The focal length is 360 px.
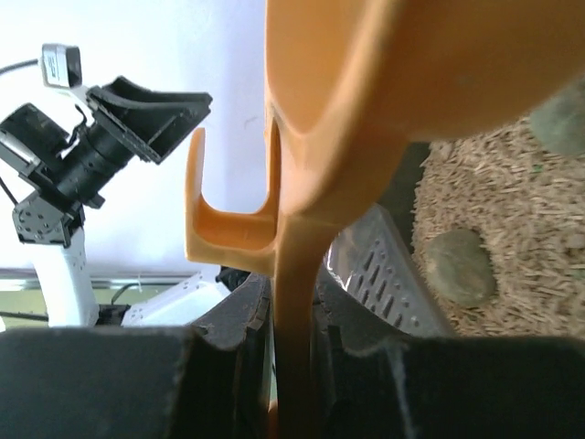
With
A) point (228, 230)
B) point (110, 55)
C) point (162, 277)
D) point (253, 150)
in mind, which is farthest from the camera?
point (162, 277)

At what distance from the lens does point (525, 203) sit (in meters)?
0.147

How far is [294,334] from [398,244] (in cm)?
8.6

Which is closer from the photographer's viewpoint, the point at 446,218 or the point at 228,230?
the point at 228,230

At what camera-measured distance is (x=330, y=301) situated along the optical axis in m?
0.106

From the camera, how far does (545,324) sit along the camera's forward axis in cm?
13.9

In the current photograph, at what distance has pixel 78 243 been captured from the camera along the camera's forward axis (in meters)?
0.501

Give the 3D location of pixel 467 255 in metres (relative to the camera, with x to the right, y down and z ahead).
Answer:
(0.081, 0.017, 0.166)

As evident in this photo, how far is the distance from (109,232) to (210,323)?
0.873m

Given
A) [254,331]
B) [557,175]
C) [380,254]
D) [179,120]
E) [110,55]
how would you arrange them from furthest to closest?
[110,55] > [179,120] > [380,254] > [557,175] > [254,331]

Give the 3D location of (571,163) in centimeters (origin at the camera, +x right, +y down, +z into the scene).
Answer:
(10.3, -2.1, 13.1)

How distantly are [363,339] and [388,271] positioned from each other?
0.299 feet

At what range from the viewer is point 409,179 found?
0.213 m

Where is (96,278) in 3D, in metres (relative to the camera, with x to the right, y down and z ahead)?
(-0.491, 0.146, 0.874)

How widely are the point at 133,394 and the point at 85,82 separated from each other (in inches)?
31.64

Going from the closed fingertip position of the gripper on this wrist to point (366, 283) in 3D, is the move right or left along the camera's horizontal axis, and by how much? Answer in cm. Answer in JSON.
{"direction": "right", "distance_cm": 3.8}

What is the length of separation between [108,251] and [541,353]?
976 mm

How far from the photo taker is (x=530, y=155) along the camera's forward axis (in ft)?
0.483

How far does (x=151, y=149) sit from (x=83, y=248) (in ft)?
0.729

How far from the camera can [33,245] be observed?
468 mm

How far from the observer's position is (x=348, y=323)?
88mm

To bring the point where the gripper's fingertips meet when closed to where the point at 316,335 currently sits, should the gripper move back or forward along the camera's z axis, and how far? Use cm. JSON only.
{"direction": "back", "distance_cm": 5.8}

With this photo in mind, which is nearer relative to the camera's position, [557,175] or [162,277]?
[557,175]

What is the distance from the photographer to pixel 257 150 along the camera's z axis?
0.796m

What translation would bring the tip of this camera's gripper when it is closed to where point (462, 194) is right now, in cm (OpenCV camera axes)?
(8.6, -2.9, 2.9)

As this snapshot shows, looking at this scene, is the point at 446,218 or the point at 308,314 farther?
the point at 446,218

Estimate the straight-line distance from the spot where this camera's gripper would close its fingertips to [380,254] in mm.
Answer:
49
